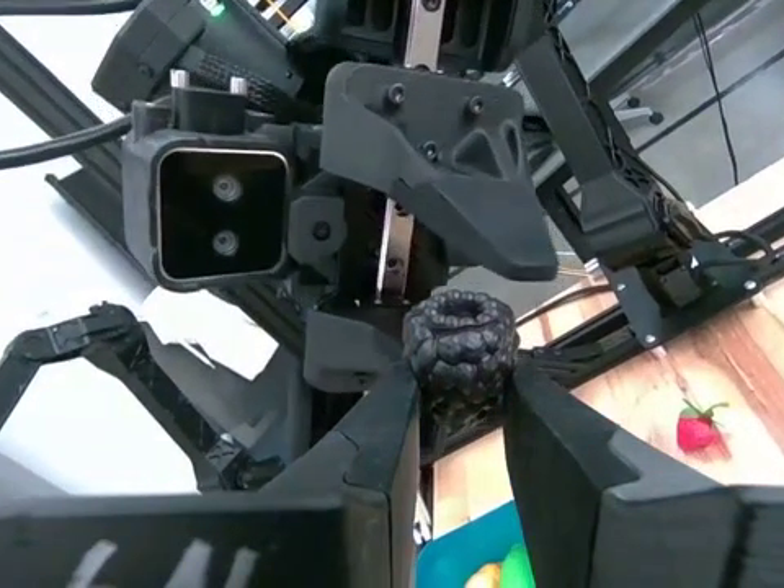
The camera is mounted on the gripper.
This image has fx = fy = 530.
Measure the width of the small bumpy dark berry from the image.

The width across the small bumpy dark berry works out to 2.1 cm.

